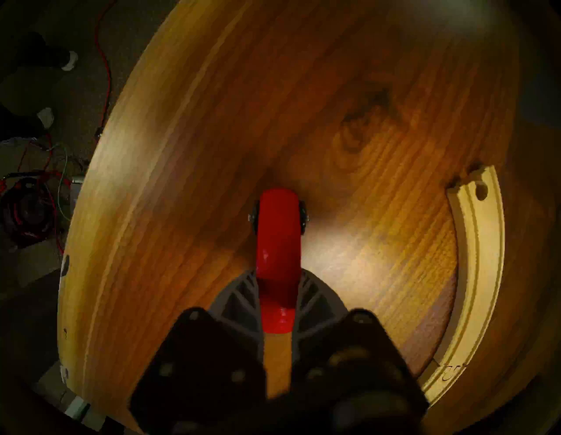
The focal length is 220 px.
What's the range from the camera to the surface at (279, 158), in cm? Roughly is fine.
13 centimeters
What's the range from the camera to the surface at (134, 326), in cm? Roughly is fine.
14 centimeters
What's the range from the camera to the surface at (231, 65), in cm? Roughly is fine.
12 centimeters
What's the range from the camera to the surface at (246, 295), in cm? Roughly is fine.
10 centimeters
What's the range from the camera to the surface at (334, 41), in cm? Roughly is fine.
11 centimeters
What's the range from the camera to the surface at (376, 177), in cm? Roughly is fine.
13 centimeters
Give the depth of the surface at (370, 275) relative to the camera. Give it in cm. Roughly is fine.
14 centimeters
